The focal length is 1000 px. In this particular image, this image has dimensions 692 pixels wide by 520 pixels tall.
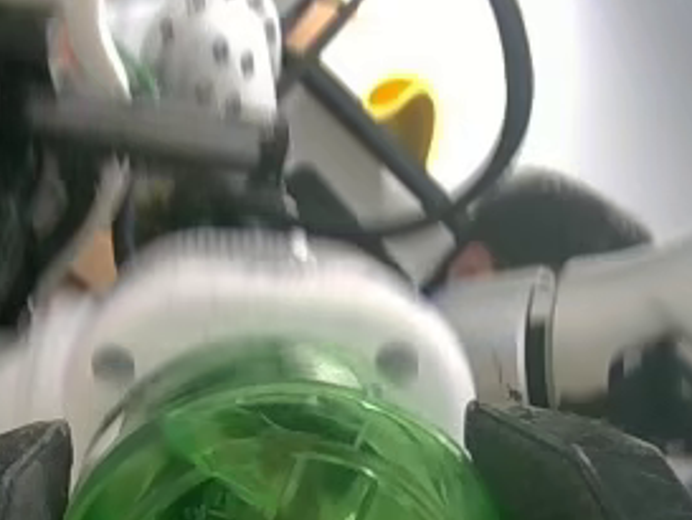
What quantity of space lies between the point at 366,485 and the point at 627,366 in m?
0.243

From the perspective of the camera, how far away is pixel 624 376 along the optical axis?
0.318 m

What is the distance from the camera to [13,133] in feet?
0.543

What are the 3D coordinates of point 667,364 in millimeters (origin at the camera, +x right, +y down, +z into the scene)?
(93, 31, 310)

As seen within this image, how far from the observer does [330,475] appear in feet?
0.293

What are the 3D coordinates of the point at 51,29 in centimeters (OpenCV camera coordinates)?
(-5.0, -3.9, 17.0)

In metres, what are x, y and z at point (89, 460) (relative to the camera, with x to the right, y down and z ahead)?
(-0.025, 0.019, 0.095)

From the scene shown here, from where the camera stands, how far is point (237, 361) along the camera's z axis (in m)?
0.097

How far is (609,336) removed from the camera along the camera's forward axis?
32.1cm

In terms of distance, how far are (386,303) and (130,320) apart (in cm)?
3.4

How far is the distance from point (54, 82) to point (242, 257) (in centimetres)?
5.4

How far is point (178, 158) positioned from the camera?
17.0cm

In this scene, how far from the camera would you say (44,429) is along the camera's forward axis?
0.315ft

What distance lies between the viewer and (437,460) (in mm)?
90

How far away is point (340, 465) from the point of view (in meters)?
0.089
